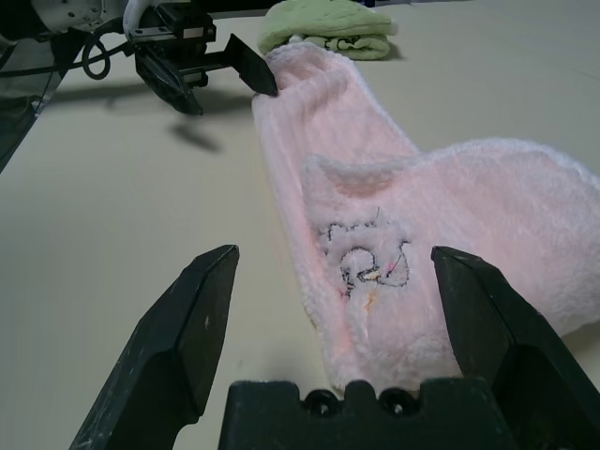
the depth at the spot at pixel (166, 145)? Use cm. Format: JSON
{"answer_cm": 30.0}
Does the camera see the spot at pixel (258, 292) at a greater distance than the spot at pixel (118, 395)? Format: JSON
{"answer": true}
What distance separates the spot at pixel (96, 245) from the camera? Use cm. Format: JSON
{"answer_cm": 21.1}
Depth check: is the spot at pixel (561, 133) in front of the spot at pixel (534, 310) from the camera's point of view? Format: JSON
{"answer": false}
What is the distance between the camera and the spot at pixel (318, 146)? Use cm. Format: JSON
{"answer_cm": 27.5}
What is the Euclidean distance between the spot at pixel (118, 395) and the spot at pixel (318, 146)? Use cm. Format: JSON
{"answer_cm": 23.2}
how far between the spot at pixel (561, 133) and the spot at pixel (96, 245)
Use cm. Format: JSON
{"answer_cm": 36.4}
